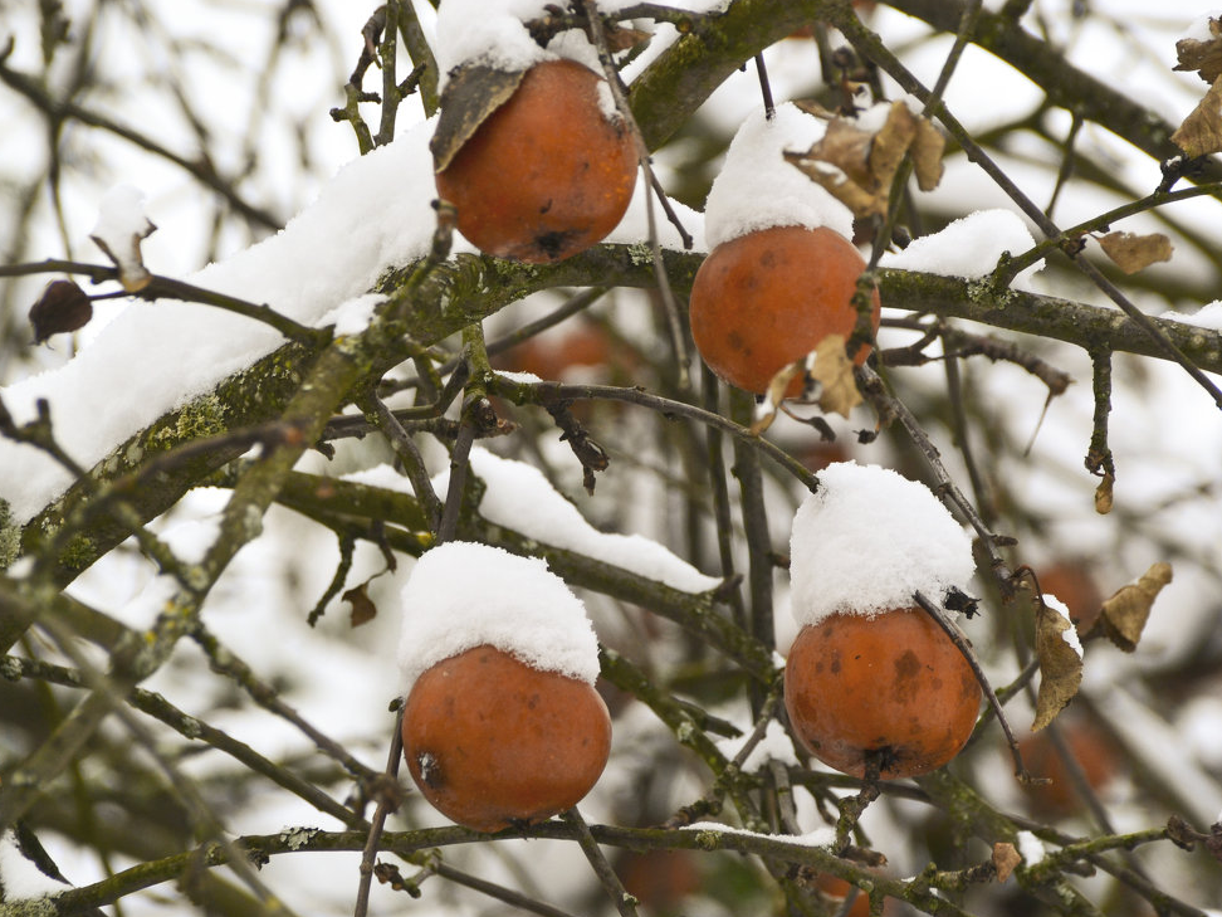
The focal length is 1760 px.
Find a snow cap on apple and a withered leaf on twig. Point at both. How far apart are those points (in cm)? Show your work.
Snow cap on apple: pixel (493, 613), depth ≈ 63.2 cm
Withered leaf on twig: pixel (871, 156), depth ≈ 53.5 cm
Difference across the image ≈ 19.1 cm
Depth difference = 63.2 - 53.5 = 9.7 cm
Total distance = √(difference across the image² + depth difference²) = √(19.1² + 9.7²) = 21.4 cm
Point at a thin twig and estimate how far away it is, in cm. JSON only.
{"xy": [646, 183], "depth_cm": 54.6}
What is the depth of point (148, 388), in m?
0.708
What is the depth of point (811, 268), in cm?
64.6
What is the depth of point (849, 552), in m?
0.659
